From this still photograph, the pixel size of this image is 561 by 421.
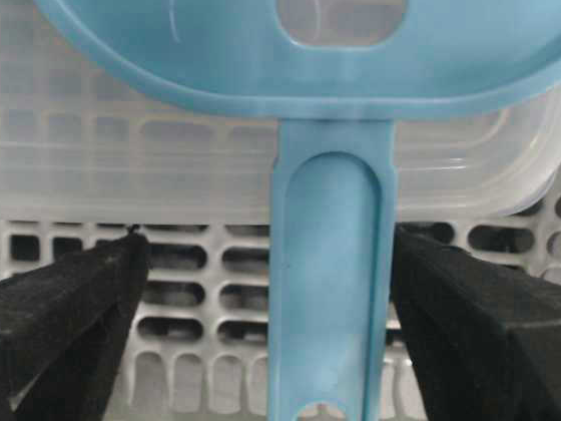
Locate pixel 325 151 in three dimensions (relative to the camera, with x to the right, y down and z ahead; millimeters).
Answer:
(9, -11, 124)

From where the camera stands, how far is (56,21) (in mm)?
117

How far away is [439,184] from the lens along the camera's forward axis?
14.1cm

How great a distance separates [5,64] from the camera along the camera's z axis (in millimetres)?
133

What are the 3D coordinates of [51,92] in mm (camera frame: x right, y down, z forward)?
(-48, -25, 134)

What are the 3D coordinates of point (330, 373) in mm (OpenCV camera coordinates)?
(11, 36, 140)

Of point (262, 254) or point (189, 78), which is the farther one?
point (262, 254)

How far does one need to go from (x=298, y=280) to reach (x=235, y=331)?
107mm

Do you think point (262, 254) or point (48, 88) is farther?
point (262, 254)

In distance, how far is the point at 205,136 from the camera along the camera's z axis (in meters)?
0.137

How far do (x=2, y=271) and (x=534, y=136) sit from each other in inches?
7.01

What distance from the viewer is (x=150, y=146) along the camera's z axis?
138 mm

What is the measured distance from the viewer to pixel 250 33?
12.0 cm

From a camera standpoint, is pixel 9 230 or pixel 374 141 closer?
pixel 374 141

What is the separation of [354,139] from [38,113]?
67mm

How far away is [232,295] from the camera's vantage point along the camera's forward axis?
0.232 meters

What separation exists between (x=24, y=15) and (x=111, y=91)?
0.023 m

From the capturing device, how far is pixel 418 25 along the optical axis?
121 millimetres

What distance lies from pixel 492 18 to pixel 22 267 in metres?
0.175

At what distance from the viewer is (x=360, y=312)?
0.459ft
